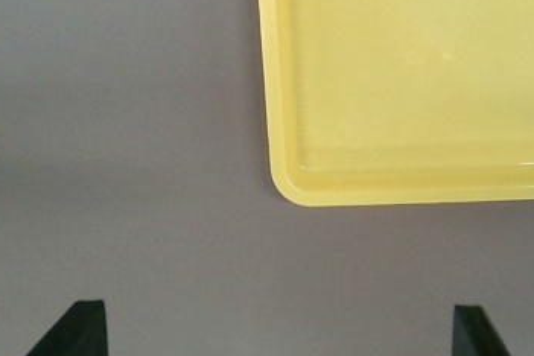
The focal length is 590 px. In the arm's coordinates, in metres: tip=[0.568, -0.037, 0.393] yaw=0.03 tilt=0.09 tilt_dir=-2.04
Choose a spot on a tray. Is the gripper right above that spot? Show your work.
Tray: pixel (454, 46)
Going straight down, the gripper lands at: (326, 84)
Offset right in the picture: about 0.117 m
Offset up in the picture: about 0.036 m
Picture right, in the arm's axes = (cos(yaw), sin(yaw)) = (cos(0.03), sin(0.03)) = (1.000, 0.030)
Picture up, in the arm's axes = (-sin(yaw), cos(yaw)) = (-0.030, 1.000)
Move = offset right * picture right + offset up * picture up = 0.117 * (1.000, 0.030) + 0.036 * (-0.030, 1.000) = (0.116, 0.040) m
New position = tip + move = (0.568, -0.037) + (0.116, 0.040) = (0.684, 0.003) m
Distance to move = sqrt(0.116^2 + 0.040^2) = 0.123 m
Lined up (within 0.02 m)? 0.123 >= 0.02, so no
